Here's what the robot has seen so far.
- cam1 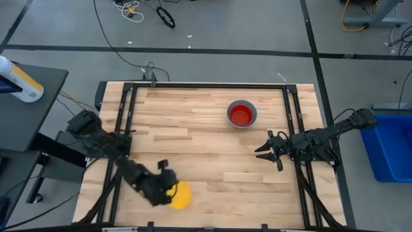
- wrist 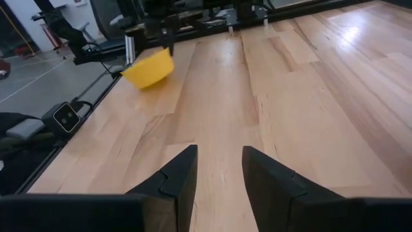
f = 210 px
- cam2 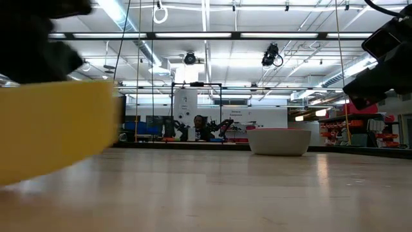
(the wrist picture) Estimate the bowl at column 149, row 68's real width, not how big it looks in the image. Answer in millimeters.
58 mm

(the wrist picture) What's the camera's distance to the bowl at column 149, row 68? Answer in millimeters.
455 mm

